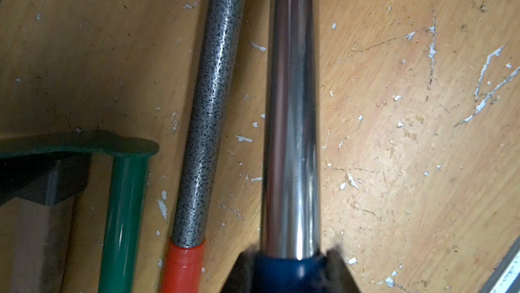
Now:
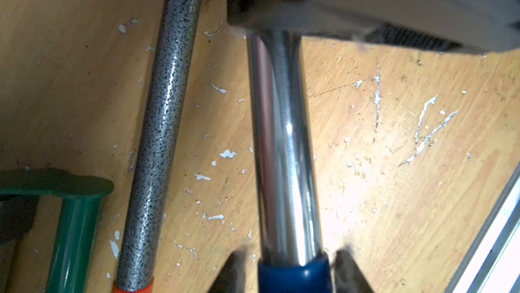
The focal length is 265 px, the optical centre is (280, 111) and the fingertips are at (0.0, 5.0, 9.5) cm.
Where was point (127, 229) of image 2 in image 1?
[181, 188]
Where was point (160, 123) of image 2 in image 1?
[213, 83]
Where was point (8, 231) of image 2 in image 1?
[67, 188]
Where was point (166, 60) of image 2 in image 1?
[219, 16]
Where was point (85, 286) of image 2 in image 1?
[138, 242]
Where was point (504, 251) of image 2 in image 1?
out of view
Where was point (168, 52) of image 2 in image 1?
[221, 7]
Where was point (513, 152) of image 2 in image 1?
out of view
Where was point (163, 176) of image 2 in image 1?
[216, 138]
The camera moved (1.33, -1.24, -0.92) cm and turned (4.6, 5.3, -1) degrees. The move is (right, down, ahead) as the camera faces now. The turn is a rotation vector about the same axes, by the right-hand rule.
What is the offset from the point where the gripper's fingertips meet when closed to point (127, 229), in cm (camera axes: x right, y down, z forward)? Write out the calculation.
Same point in image 1: (181, 188)
Lens distortion: small, but non-square pixels can throw off triangulation
Estimated depth ≈ 17.2 cm
Right of the camera ≈ -10.0 cm
Down from the camera ≈ 7.2 cm
From the fingertips = (right, down, depth) - fingertips = (-10.0, 7.2, 17.2) - (0.0, 5.0, 9.5) = (-10.0, 2.2, 7.7) cm
Is that point where the fingertips would close? no
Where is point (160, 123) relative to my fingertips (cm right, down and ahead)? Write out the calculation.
Same point in image 1: (213, 83)
Lens distortion: small, but non-square pixels can throw off triangulation
Estimated depth ≈ 16.9 cm
Right of the camera = (x - centre x) × depth / focal length = (160 - 280) × 16.9 / 265 = -7.7 cm
Down from the camera = (y - centre y) × depth / focal length = (123 - 111) × 16.9 / 265 = 0.8 cm
From the fingertips = (right, down, depth) - fingertips = (-7.7, 0.8, 16.9) - (0.0, 5.0, 9.5) = (-7.7, -4.2, 7.4) cm
Is that point where the fingertips would close? no
